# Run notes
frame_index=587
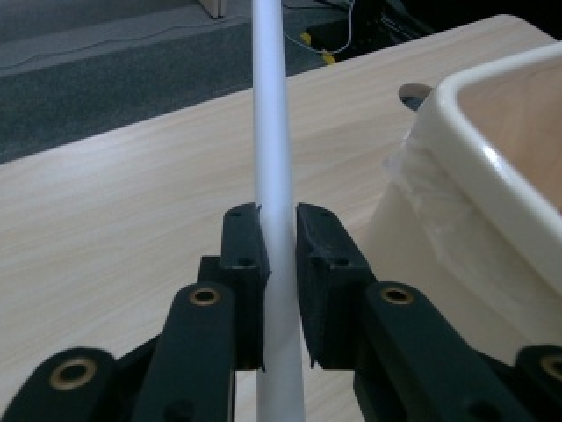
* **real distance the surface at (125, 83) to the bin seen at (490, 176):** 1371 millimetres.
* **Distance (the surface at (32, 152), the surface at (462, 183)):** 1240 millimetres.
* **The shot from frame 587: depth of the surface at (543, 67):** 206 millimetres.
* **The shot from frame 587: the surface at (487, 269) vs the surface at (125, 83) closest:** The surface at (487, 269).
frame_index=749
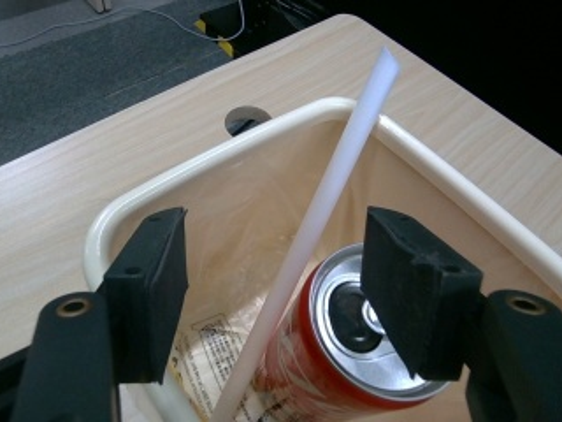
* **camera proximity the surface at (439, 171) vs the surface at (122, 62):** The surface at (439, 171).
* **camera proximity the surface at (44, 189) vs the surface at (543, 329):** The surface at (543, 329).
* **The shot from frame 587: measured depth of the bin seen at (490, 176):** 145 millimetres.
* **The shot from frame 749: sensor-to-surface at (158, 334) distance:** 74 millimetres.
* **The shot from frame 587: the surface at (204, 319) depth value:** 64 millimetres.
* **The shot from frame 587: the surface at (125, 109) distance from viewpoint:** 1220 millimetres.
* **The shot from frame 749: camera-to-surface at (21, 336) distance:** 240 millimetres.
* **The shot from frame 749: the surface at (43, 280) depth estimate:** 262 millimetres.
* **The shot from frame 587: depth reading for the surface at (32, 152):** 1075 millimetres.
